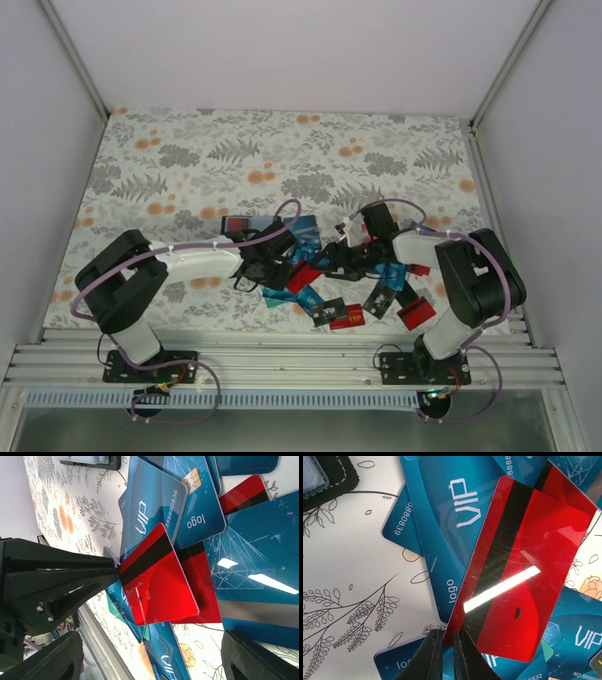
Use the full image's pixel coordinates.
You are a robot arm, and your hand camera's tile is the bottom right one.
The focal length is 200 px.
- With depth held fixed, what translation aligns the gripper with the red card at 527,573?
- 40 mm right; 25 mm up
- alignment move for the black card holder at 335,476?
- 46 mm left; 70 mm up
